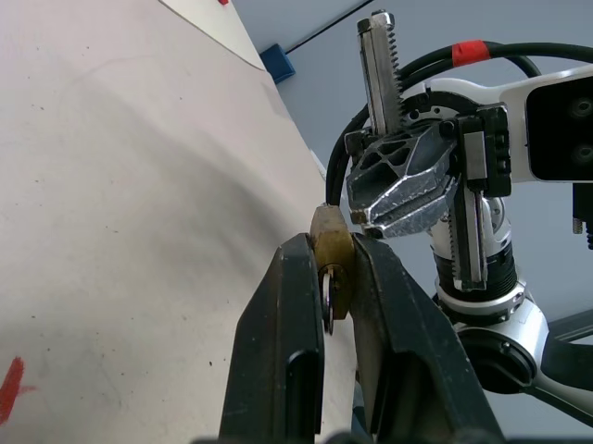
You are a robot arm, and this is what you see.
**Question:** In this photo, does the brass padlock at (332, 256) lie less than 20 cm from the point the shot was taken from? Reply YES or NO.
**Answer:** YES.

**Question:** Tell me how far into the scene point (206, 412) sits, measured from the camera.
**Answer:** 15.1 cm.

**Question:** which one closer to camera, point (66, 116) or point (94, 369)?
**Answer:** Point (94, 369).

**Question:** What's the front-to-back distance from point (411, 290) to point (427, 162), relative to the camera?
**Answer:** 6.2 cm.

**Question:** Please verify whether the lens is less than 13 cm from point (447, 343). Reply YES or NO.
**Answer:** YES.

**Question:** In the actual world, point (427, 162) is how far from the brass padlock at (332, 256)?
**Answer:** 6.7 cm.

